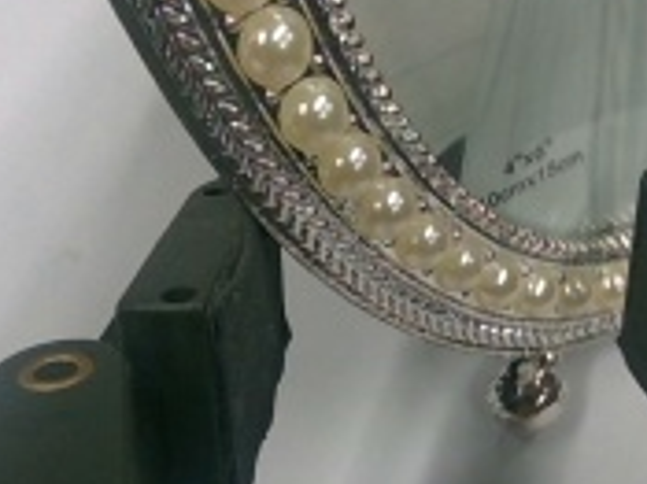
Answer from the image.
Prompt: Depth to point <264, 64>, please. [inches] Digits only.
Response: 3.0

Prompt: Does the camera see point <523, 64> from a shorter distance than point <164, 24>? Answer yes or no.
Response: No

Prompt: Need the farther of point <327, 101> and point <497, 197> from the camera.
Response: point <497, 197>

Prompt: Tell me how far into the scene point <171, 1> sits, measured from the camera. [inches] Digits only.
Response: 2.9

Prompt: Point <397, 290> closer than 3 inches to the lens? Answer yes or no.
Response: No

